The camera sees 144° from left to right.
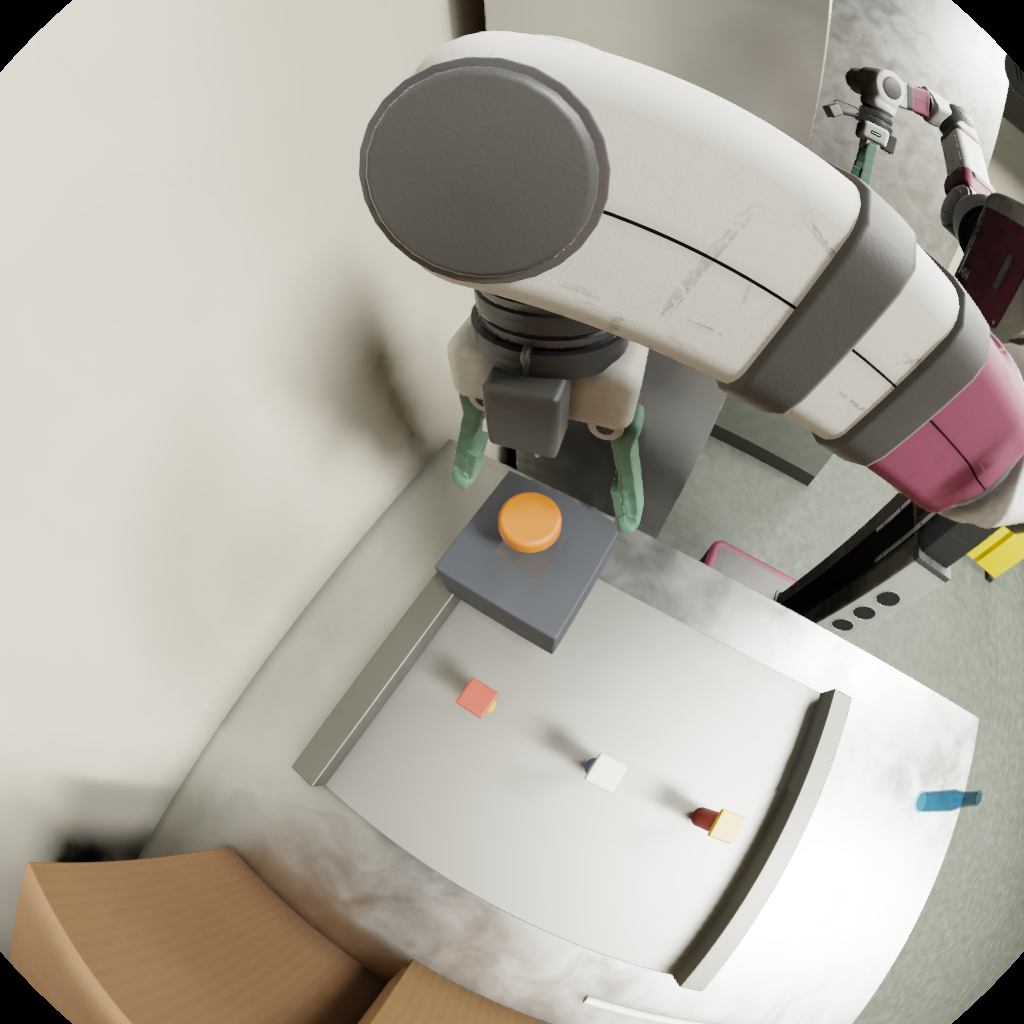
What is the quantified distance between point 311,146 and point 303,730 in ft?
1.693

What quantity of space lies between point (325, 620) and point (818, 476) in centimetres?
207.1

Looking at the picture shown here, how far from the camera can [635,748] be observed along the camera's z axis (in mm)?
321

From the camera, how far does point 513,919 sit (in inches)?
9.48

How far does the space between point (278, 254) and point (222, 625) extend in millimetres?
326

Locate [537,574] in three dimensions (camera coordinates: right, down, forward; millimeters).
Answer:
(21, 52, 333)

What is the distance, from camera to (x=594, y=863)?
26.4cm

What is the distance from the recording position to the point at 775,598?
105.1 cm

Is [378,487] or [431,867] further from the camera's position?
[378,487]

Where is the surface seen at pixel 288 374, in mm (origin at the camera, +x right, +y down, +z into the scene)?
(-177, -109, 276)

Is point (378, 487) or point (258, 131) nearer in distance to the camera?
point (258, 131)

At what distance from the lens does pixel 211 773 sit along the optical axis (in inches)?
12.08

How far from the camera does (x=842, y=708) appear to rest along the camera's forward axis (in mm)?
287

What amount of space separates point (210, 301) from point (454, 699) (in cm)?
38.3

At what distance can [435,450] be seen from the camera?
520mm

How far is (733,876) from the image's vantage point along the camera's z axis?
236 mm

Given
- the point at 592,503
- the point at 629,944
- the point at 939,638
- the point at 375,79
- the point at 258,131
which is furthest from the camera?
the point at 939,638

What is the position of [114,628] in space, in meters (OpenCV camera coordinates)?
(-0.310, 0.091, 0.199)

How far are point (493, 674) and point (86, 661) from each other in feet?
1.216

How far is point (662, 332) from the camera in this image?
7.0cm

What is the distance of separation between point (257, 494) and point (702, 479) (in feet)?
5.417

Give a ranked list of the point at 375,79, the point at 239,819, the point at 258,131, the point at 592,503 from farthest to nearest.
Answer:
the point at 592,503 > the point at 239,819 > the point at 375,79 > the point at 258,131

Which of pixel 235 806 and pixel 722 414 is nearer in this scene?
pixel 235 806
